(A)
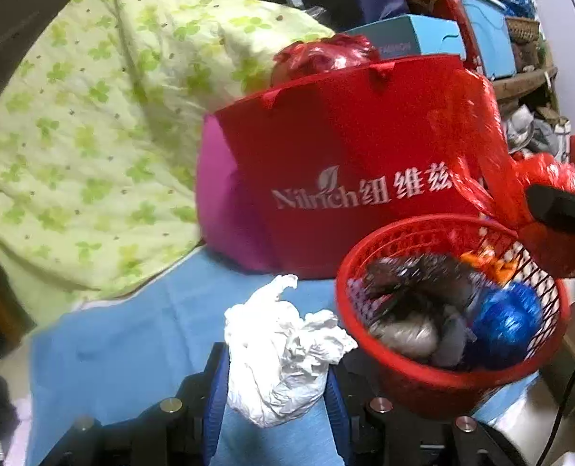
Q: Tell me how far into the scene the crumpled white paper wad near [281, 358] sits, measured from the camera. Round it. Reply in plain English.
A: The distance from the camera to the crumpled white paper wad near [281, 358] comes out to 11cm.
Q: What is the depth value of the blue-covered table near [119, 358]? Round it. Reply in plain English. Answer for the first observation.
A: The camera depth at the blue-covered table near [119, 358] is 52cm.
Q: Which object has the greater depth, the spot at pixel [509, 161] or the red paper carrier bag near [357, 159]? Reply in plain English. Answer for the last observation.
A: Comparing the spot at pixel [509, 161] with the red paper carrier bag near [357, 159], the object at greater depth is the red paper carrier bag near [357, 159].
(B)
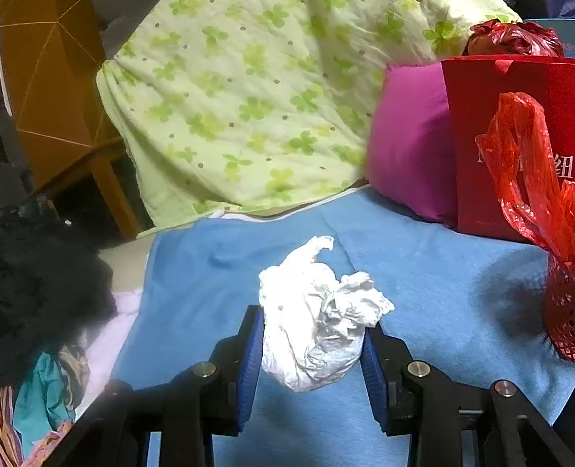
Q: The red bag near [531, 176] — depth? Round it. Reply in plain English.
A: The distance from the camera to the red bag near [531, 176] is 10cm.
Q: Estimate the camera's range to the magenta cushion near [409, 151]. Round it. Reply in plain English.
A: The camera depth at the magenta cushion near [409, 151] is 58cm.
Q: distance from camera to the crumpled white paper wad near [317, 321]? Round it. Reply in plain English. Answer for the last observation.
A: The image puts the crumpled white paper wad near [317, 321] at a depth of 11cm.
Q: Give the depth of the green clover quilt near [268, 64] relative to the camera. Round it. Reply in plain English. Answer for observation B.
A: The green clover quilt near [268, 64] has a depth from the camera of 99cm.
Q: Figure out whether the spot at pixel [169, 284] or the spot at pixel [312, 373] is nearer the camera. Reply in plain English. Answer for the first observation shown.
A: In the depth comparison of the spot at pixel [312, 373] and the spot at pixel [169, 284], the closer one is the spot at pixel [312, 373].
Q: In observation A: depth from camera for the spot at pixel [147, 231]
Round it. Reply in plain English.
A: The z-distance from the camera to the spot at pixel [147, 231] is 94cm.
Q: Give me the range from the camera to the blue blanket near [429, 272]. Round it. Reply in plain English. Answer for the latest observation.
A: The image puts the blue blanket near [429, 272] at a depth of 46cm.
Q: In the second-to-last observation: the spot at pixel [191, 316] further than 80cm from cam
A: No.
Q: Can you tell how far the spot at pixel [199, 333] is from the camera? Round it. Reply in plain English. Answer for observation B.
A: The spot at pixel [199, 333] lies at roughly 53cm from the camera.
